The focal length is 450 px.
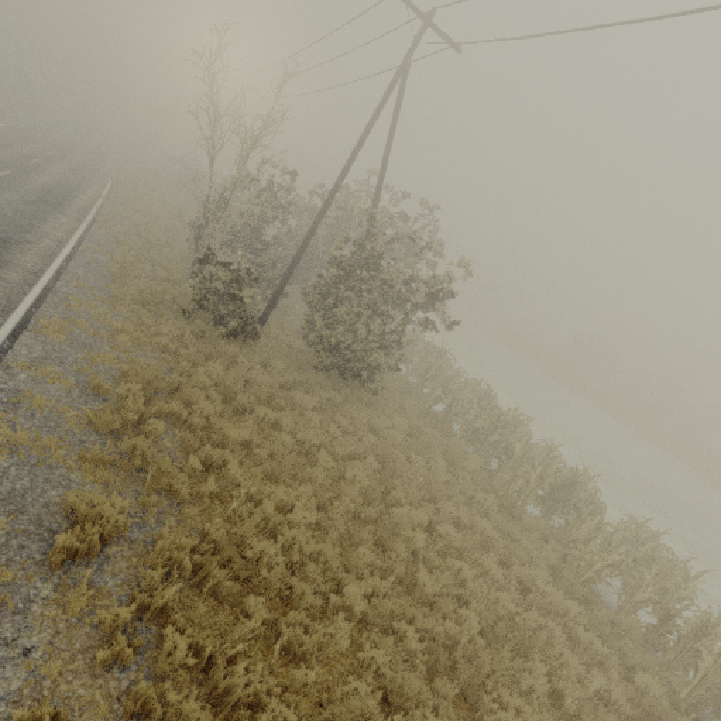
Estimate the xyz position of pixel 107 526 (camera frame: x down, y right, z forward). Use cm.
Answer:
(218, -334, 588)

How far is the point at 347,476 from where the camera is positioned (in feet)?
33.3

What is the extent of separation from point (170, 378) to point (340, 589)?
6.10 meters

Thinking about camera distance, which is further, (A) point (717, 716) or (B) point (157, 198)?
(B) point (157, 198)

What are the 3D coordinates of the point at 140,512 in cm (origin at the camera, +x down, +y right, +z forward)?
(232, -338, 685)

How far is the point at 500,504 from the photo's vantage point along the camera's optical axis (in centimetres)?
1313

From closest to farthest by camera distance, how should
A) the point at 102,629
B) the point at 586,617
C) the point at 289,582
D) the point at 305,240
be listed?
the point at 102,629 → the point at 289,582 → the point at 586,617 → the point at 305,240

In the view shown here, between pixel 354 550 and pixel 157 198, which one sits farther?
pixel 157 198

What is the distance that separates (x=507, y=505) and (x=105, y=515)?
10606 millimetres

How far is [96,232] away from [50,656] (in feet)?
58.0

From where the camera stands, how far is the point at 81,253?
15054 mm

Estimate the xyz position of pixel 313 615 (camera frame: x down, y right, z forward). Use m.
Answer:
(3.88, -0.73, 7.09)

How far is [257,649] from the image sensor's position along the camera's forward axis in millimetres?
6146

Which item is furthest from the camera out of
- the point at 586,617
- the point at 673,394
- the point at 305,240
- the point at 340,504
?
the point at 673,394

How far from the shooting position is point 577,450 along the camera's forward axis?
2571cm

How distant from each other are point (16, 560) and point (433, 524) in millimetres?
7974

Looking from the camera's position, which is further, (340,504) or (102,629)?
(340,504)

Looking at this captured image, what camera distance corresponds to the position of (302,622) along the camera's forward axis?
6544 mm

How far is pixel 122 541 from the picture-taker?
627 centimetres
